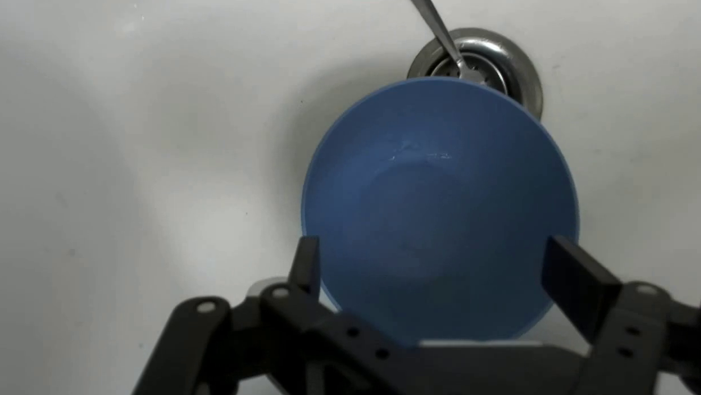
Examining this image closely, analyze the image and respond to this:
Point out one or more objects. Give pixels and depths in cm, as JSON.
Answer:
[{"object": "silver utensil", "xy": [434, 23], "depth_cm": 33.1}, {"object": "blue bowl", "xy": [436, 187], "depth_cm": 31.5}]

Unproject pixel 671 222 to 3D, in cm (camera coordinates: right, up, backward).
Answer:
(25.5, -2.0, -32.8)

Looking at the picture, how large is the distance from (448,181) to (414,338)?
4.61 inches

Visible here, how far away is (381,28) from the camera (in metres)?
0.326

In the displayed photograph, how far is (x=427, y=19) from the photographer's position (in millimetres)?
330

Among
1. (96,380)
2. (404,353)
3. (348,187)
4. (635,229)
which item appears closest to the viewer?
(404,353)

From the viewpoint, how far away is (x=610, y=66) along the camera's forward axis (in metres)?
0.336

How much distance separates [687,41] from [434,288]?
290mm

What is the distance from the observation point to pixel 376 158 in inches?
12.00

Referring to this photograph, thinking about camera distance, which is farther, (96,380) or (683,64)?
(683,64)

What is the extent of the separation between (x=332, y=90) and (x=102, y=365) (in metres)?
0.226

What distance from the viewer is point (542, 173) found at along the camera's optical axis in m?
0.266

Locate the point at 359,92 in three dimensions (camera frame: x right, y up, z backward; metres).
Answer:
(0.007, 0.080, -0.321)

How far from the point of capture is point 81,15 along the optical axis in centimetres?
27.0

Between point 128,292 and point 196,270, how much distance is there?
0.068 metres

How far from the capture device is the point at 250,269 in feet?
0.981

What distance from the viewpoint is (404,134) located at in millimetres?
299

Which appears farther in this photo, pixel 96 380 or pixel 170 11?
pixel 170 11
